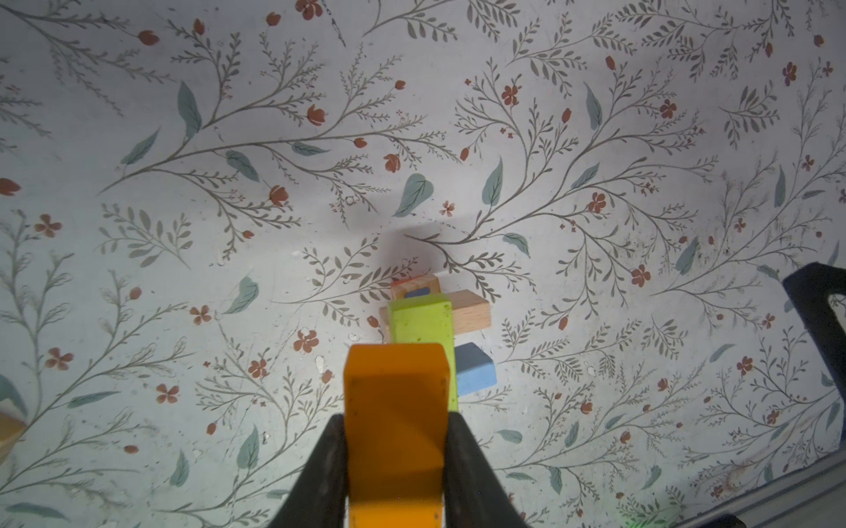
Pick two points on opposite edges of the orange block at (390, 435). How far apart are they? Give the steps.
True size ≈ 2.7 cm
Edge pixels: (346, 435), (445, 435)
Size in pixels = 445 - 346 = 99 px
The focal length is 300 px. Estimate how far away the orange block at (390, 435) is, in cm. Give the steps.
Depth = focal length * true size / size in pixels = 300 * 2.7 / 99 = 8.2 cm
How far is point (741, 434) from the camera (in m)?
0.30
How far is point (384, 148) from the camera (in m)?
0.20
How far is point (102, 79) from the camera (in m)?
0.17
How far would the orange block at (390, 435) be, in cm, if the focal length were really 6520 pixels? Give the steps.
Depth = focal length * true size / size in pixels = 6520 * 2.7 / 99 = 177.8 cm
